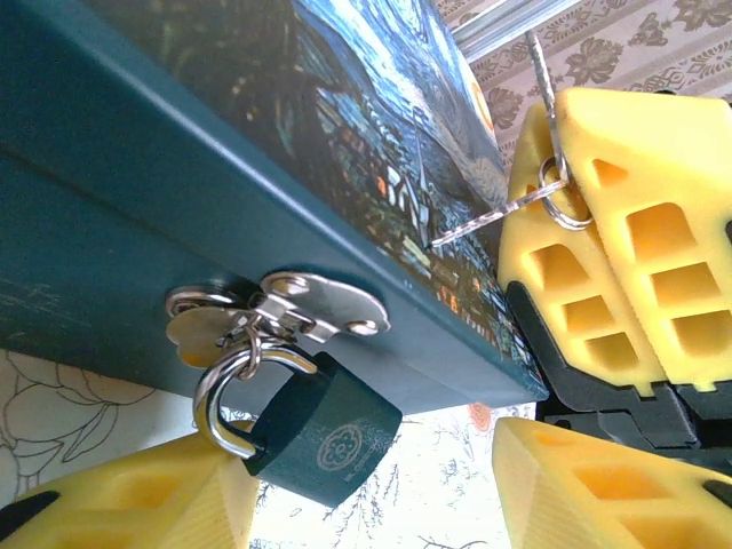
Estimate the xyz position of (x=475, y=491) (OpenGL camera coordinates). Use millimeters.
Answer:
(55, -113, -232)

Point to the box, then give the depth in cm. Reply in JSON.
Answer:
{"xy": [172, 149], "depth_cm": 3.8}

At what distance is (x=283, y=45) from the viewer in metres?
0.053

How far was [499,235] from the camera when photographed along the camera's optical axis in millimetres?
114

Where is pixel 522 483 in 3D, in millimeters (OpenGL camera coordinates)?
(27, -37, -78)

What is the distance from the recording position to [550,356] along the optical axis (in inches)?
4.08

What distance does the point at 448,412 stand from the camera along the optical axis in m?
0.236

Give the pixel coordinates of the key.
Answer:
[486,220]

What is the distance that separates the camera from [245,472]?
0.083 m

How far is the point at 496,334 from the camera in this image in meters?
0.086

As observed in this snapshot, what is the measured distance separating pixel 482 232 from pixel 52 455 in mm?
98

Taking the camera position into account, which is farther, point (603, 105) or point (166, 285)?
point (603, 105)

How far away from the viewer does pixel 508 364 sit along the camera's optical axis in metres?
0.085

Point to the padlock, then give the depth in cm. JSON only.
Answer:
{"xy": [324, 440], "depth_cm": 7.2}

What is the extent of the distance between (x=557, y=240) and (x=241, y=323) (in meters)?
0.064

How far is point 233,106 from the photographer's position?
0.041m

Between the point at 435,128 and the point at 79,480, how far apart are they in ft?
0.297

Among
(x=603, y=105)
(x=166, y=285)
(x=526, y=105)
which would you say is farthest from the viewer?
(x=526, y=105)

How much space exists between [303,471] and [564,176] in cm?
7.0

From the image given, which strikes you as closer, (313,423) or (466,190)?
(313,423)
